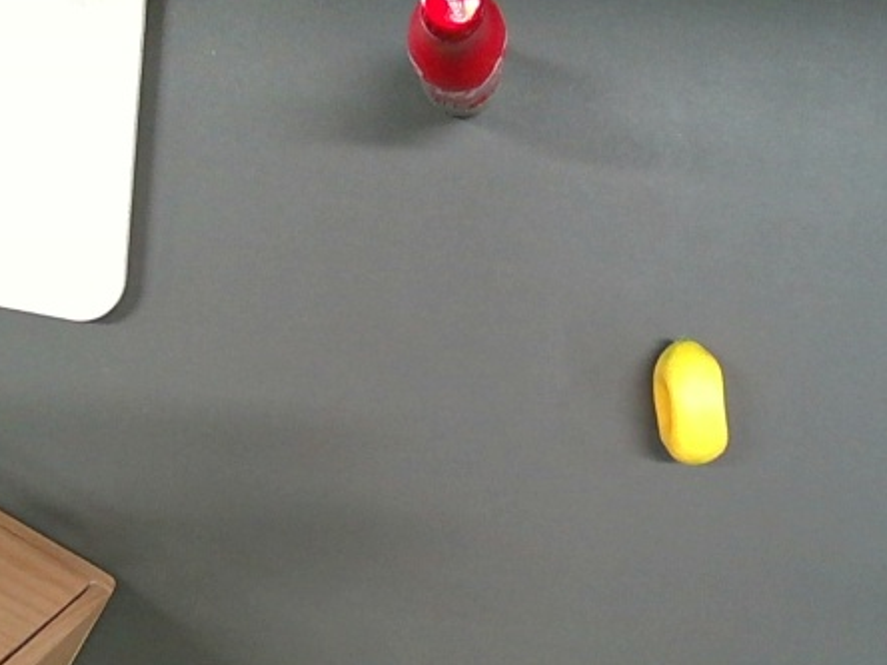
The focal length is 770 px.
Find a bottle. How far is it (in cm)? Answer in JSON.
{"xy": [456, 38], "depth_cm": 34.5}
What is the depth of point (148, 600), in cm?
60.7
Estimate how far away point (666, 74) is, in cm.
49.8
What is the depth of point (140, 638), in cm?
61.6
